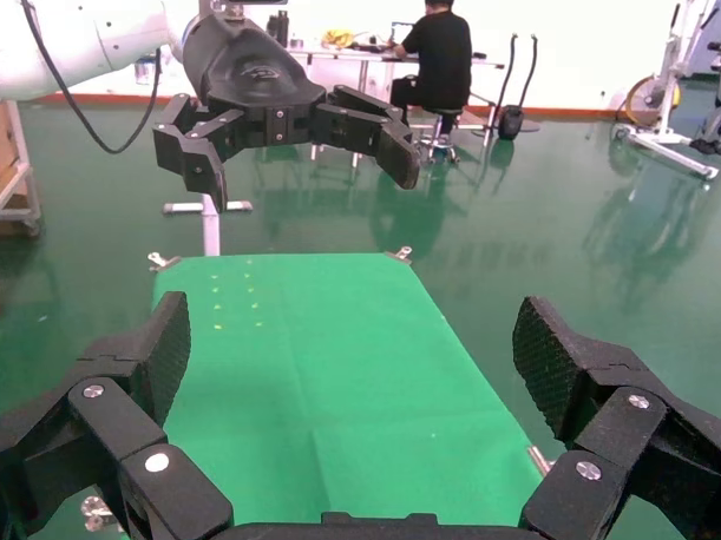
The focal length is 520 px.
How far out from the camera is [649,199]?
3524mm

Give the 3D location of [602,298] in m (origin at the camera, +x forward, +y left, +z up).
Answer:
(2.512, -1.138, -0.138)

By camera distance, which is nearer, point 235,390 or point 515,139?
point 235,390

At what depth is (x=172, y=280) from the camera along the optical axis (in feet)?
3.719

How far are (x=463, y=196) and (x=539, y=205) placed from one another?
48.1cm

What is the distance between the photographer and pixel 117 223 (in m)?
2.528

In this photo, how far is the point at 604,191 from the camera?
3618 millimetres

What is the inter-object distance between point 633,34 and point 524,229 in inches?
108.23

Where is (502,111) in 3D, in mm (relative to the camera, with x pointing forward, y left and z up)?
(4346, -1154, 1305)

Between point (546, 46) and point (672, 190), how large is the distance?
173.4 cm

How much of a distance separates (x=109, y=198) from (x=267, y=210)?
900 mm

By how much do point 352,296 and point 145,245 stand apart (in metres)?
1.613

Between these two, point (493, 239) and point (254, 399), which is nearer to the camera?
point (254, 399)

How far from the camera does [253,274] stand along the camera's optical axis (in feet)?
3.818

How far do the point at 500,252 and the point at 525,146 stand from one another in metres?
1.868

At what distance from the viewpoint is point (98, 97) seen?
3.993 meters

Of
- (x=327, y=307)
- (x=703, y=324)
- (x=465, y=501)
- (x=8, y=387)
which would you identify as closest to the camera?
(x=465, y=501)

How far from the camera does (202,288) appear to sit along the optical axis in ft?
3.634

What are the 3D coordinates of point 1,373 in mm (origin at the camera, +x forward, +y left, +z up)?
(1608, 1192, -343)

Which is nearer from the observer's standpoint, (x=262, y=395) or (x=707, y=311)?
(x=262, y=395)

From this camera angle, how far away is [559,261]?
2.790m

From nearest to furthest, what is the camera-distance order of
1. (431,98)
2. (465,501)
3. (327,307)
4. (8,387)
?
(465,501) < (327,307) < (8,387) < (431,98)

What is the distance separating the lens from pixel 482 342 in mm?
2184
